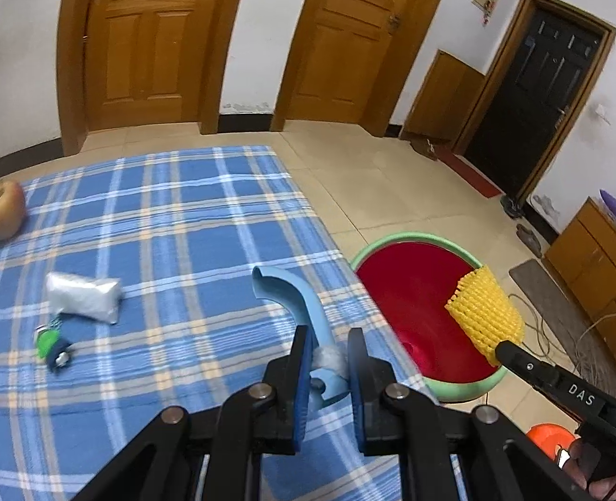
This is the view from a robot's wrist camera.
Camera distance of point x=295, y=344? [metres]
0.104 m
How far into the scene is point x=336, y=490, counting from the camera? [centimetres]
14.6 cm
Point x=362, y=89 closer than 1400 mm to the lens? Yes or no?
no
